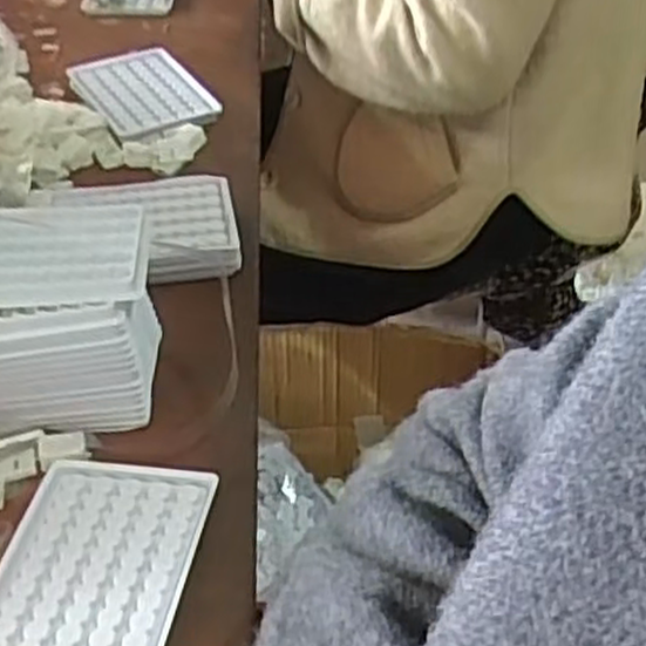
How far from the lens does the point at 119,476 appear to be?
0.505 meters

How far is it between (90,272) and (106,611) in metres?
0.185

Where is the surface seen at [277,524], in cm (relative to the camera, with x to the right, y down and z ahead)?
(-4.6, 20.5, 90.7)

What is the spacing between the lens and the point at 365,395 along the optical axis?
103.7cm

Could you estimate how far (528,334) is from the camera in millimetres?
1325

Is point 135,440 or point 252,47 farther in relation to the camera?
point 252,47

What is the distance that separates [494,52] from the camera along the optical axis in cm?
90.7

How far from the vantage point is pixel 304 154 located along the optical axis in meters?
1.043

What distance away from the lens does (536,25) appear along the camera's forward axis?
0.930 m

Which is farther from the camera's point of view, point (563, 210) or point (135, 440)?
point (563, 210)

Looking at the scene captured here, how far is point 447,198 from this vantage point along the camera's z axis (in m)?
1.026

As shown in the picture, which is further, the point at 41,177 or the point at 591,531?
the point at 41,177

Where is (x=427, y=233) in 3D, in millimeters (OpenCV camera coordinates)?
(120, -99, 1050)

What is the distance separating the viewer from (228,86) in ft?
2.933

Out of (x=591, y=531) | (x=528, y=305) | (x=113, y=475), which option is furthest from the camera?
(x=528, y=305)

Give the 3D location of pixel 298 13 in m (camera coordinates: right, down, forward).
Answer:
(-0.023, -0.321, 1.012)

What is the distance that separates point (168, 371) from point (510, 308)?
777 mm

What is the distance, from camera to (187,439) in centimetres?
52.4

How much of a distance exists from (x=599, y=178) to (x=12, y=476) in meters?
0.795

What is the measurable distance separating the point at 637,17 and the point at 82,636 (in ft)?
3.074

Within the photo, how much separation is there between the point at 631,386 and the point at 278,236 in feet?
2.835

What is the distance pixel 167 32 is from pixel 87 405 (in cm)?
62.1

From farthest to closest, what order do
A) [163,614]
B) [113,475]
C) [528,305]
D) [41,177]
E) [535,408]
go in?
[528,305]
[41,177]
[113,475]
[163,614]
[535,408]
